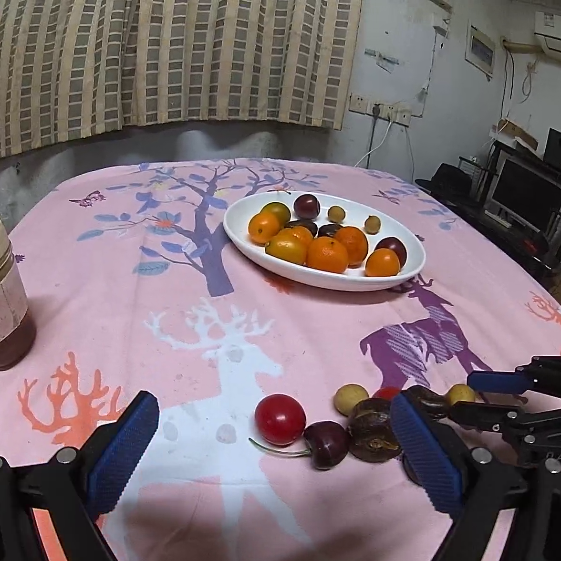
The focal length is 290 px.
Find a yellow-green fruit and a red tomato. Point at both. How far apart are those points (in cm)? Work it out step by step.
Yellow-green fruit: pixel (348, 395), depth ≈ 18.4 cm
Red tomato: pixel (281, 420), depth ≈ 15.9 cm
Difference across the image ≈ 4.5 cm
Depth difference = 18.4 − 15.9 = 2.5 cm
Straight-line distance = √(difference across the image² + depth difference²) = √(4.5² + 2.5²) = 5.1 cm
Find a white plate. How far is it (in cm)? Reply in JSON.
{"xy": [247, 207], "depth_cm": 38.2}
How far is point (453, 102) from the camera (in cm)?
97.3
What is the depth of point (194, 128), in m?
0.879
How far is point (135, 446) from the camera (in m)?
0.086
